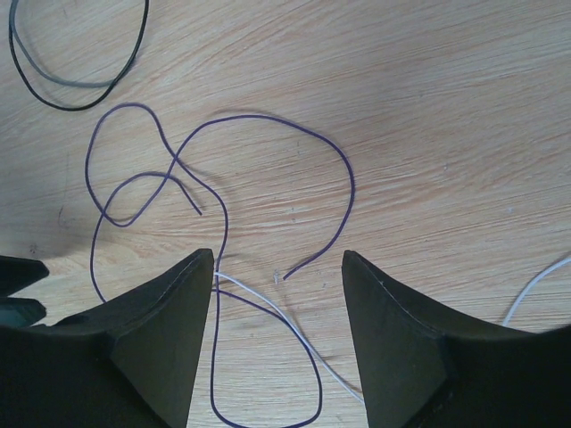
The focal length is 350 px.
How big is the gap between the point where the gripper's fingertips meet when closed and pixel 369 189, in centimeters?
9.0

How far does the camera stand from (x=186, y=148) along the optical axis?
249 mm

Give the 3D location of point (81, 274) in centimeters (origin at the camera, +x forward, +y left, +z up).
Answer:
(28.0, 16.6, -4.7)

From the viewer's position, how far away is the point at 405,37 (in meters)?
0.203

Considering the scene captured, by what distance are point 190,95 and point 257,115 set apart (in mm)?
54

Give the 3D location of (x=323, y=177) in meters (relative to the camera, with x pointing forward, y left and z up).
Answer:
(0.220, -0.022, 0.024)

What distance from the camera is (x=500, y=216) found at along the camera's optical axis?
191 millimetres

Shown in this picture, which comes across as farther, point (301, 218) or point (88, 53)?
point (88, 53)

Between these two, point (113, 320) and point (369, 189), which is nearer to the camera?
point (113, 320)

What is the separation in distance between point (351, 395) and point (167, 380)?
159mm

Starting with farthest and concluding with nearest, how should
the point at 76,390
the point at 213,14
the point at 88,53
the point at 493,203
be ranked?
the point at 88,53 → the point at 213,14 → the point at 493,203 → the point at 76,390

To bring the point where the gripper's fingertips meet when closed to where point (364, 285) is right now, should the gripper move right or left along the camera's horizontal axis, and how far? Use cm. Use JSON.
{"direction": "right", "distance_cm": 3.1}

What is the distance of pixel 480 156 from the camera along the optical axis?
19.3cm

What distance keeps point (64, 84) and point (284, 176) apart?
8.04 inches

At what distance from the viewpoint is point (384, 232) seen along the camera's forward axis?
20.9cm

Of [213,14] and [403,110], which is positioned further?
[213,14]

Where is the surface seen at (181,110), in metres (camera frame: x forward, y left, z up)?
(0.249, 0.076, 0.076)

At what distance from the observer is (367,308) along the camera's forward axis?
0.111 metres

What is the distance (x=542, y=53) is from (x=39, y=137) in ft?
1.180

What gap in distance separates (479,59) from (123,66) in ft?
0.798

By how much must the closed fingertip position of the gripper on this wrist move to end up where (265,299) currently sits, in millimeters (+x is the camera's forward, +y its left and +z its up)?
(76, 9, -35)

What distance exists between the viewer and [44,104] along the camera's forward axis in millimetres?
289

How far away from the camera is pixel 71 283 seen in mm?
283

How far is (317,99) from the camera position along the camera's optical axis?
22.0 cm

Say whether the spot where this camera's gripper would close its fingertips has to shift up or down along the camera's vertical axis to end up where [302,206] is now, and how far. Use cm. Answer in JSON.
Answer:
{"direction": "up", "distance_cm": 2.4}

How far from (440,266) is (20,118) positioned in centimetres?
34.9

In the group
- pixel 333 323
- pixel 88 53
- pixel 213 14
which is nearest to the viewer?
pixel 333 323
